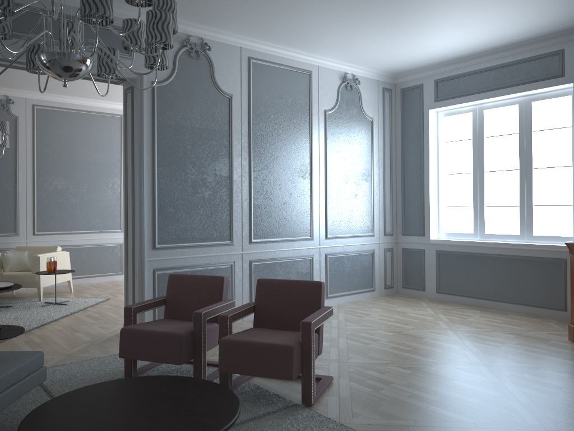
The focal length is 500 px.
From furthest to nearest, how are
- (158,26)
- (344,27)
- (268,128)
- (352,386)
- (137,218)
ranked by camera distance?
(268,128), (344,27), (137,218), (352,386), (158,26)

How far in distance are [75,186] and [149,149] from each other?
3673 mm

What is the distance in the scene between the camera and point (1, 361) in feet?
7.78

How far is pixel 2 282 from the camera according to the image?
19.6ft

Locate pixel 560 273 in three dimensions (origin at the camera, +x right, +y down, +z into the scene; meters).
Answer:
(2.64, 0.64, 4.80)

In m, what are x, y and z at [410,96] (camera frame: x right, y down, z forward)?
(1.52, -1.37, 6.15)

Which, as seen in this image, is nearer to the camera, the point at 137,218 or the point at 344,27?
the point at 137,218

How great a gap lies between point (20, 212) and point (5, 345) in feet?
11.0

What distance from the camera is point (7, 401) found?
7.18ft

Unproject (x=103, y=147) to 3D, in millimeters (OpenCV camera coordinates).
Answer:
(-2808, -909, 7603)

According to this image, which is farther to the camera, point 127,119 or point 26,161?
point 26,161

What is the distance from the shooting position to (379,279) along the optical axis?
20.0 feet

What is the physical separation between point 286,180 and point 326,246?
2.99ft

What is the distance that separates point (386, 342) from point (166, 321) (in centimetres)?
179

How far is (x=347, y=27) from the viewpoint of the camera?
4.56m

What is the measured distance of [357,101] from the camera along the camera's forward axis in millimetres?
5879

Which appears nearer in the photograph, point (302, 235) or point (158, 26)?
point (158, 26)

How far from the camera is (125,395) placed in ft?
7.41

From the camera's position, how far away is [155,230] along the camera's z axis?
4.24 meters

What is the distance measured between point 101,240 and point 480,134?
5537 mm

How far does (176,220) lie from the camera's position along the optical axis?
438 centimetres

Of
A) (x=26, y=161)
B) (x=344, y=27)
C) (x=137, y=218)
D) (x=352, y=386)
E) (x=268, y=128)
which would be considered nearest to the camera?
(x=352, y=386)

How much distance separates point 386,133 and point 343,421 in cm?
431
